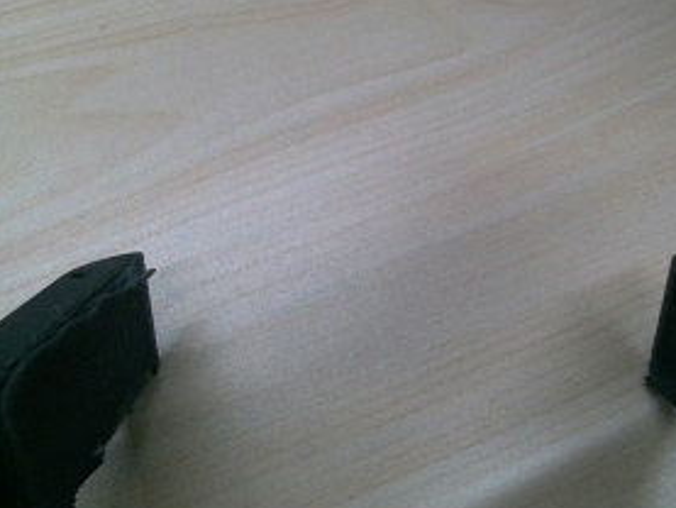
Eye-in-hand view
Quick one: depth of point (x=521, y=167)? 0.116 metres or so.
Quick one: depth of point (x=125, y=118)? 0.125 metres or so.
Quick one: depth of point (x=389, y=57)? 0.132 metres or so.
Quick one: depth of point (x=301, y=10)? 0.141 metres or so.
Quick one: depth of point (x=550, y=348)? 0.097 metres or so.
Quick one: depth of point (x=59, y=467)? 0.064 metres or so.
